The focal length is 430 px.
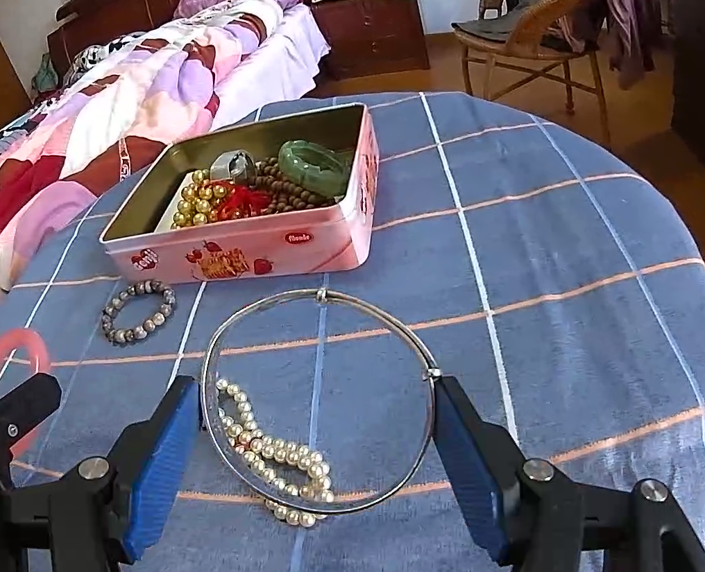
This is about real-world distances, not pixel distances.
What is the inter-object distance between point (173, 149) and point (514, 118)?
1.044 feet

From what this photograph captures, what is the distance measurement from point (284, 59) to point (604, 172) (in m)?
1.465

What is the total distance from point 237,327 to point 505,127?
0.265 metres

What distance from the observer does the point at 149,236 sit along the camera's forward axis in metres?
0.264

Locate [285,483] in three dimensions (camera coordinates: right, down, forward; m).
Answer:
(-0.028, 0.089, 0.175)

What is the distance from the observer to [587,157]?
27.5 cm

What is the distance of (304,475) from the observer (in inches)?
6.98

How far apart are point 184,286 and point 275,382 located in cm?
11.8

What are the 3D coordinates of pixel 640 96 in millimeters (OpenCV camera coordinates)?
(1293, -810, 1426)

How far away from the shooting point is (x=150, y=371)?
0.243 meters

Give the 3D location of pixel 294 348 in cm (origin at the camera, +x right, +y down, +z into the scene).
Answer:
(-3.2, 3.5, 23.4)

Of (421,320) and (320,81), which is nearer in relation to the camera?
(421,320)

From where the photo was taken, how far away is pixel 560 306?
0.205m

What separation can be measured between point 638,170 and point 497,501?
4.791 ft

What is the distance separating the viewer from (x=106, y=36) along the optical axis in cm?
201.1

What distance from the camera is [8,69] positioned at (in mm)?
2279

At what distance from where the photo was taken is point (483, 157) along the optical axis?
30.7 cm

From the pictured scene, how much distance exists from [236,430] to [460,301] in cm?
13.4

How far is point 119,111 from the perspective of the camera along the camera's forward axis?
0.818 metres

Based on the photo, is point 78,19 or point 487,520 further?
point 78,19

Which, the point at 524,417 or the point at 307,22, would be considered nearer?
the point at 524,417

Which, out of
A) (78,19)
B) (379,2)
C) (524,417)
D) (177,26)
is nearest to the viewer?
(524,417)

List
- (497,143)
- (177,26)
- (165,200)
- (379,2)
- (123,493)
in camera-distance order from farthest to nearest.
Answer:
(379,2), (177,26), (165,200), (497,143), (123,493)
